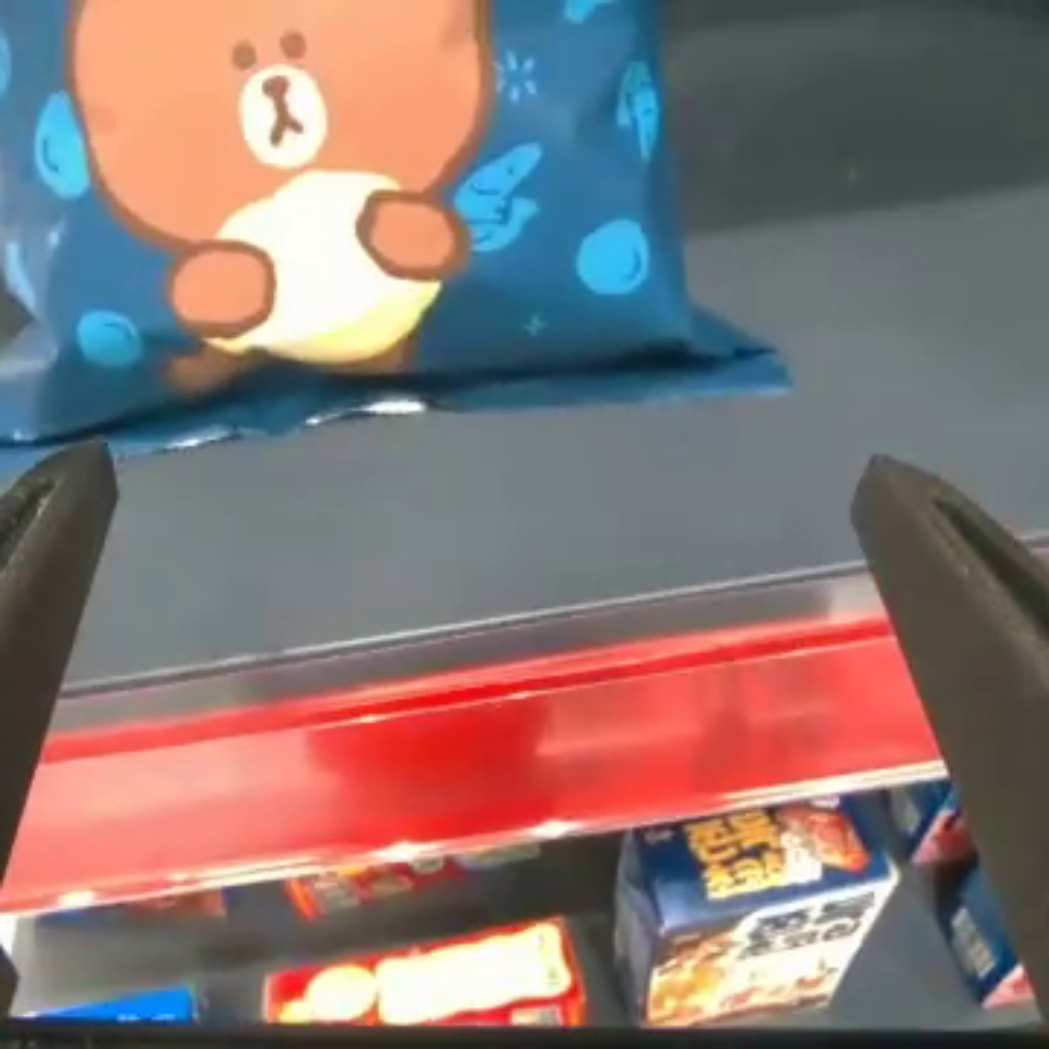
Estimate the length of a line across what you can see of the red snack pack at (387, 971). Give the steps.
True size ≈ 15.1 cm
Endpoints: (281, 971), (578, 971)
Size in pixels = 578 - 281 = 297 px
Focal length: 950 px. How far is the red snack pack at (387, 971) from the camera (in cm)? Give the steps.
Distance from the camera = focal length · true size / size in pixels = 950 · 15.1 / 297 = 48.3 cm
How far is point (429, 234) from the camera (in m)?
0.20
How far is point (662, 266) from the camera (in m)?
0.22
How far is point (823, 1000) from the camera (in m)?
0.49
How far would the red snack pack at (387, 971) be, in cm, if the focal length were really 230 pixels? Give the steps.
Distance from the camera = focal length · true size / size in pixels = 230 · 15.1 / 297 = 11.7 cm
